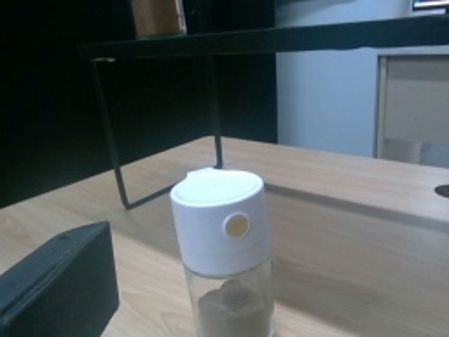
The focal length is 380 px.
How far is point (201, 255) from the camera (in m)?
0.30
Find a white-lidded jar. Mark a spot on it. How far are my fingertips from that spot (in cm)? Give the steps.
Where the fingertips would meet: pixel (291, 231), depth ≈ 11.2 cm
White-lidded jar: pixel (219, 205), depth ≈ 28.3 cm
Ahead = object depth − fingertip depth = 28.3 − 11.2 = 17.1 cm
Right of the fingertips ≈ -4.0 cm
Down from the fingertips ≈ -1.0 cm
Distance = √(ahead² + right² + down²) = √(17.1² + (-4.0)² + (-1.0)²) = 17.6 cm
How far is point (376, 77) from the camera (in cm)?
168.9
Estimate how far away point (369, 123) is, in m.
1.78
